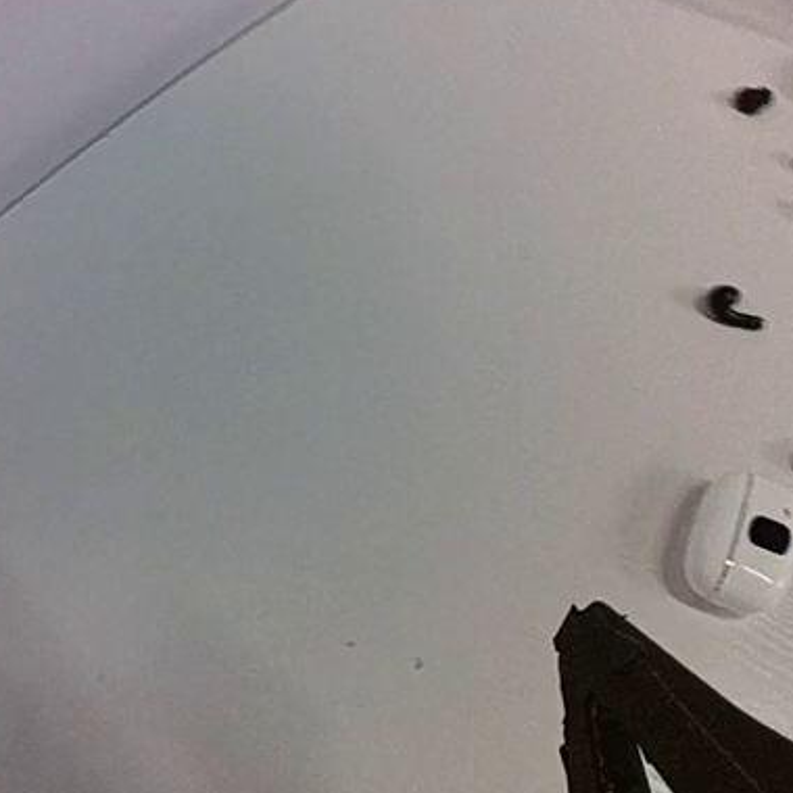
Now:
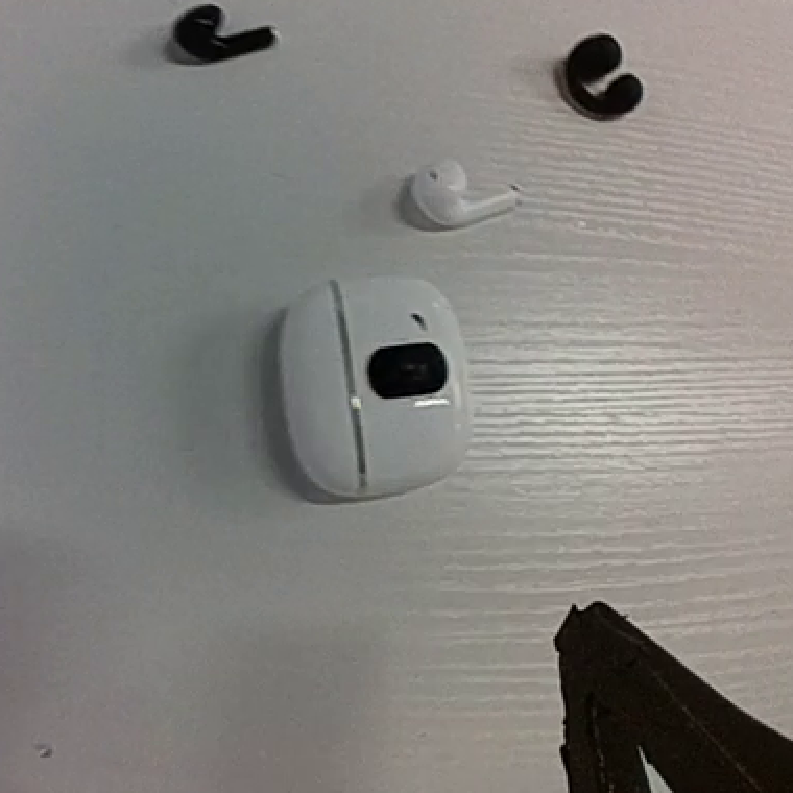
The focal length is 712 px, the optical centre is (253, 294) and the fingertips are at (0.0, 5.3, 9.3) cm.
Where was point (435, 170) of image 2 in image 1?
out of view
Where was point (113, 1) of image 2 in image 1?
[675, 257]
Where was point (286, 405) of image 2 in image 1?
[692, 531]
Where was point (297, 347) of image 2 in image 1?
[714, 498]
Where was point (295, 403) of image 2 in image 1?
[697, 531]
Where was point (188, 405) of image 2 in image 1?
[629, 510]
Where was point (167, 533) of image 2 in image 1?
[582, 575]
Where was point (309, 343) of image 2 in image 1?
[722, 499]
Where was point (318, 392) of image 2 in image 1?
[712, 530]
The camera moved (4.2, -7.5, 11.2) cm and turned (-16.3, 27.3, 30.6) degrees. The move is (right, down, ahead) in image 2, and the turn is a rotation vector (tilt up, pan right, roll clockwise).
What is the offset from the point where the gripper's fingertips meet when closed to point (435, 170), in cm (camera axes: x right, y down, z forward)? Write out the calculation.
In image 1: out of view, so can't triangulate
Estimated depth ≈ 19.1 cm
Right of the camera = (x − centre x) × depth / focal length = (435 − 253) × 19.1 / 712 = 4.9 cm
Down from the camera = (y − centre y) × depth / focal length = (170 − 294) × 19.1 / 712 = -3.3 cm
Offset = (right, down, depth) − fingertips = (4.9, -3.3, 19.1) − (0.0, 5.3, 9.3) = (4.9, -8.6, 9.8) cm
Between the fingers? no
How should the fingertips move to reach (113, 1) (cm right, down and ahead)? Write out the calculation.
In image 1: (675, 257)
Lens distortion: too large to triangulate
Estimated depth ≈ 22.5 cm
Right of the camera ≈ -4.7 cm
Down from the camera ≈ -10.0 cm
Offset = (right, down, depth) − fingertips = (-4.7, -10.0, 22.5) − (0.0, 5.3, 9.3) = (-4.7, -15.3, 13.2) cm
Between the fingers? no
